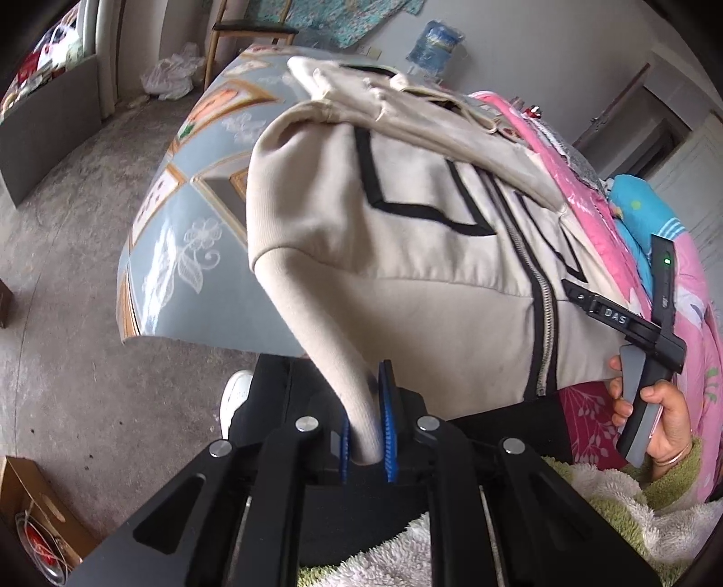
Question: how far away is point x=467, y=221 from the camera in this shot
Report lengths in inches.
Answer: 8.5 in.

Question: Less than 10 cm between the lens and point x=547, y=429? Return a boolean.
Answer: False

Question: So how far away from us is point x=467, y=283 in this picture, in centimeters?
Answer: 17.6 cm.

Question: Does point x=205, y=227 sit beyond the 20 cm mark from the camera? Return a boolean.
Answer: False

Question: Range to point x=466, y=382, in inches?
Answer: 6.6 in.

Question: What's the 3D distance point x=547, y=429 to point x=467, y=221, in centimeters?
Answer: 21.3 cm.

